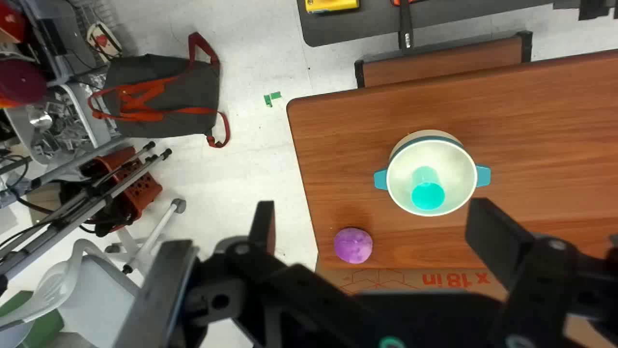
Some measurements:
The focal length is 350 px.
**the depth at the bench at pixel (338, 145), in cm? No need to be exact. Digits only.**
60

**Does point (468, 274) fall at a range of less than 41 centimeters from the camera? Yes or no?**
no

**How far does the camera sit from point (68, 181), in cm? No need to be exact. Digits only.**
140

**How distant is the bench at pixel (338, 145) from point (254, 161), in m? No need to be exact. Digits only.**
0.98

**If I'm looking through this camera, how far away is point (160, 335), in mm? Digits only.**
80

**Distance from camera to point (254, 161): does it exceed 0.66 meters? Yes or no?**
yes

